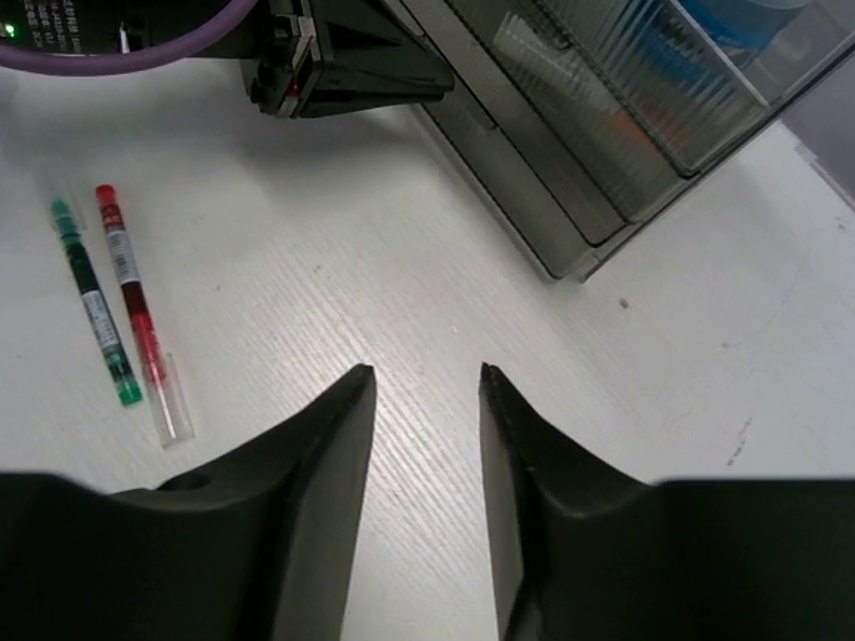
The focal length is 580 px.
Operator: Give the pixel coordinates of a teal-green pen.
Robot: (96,300)
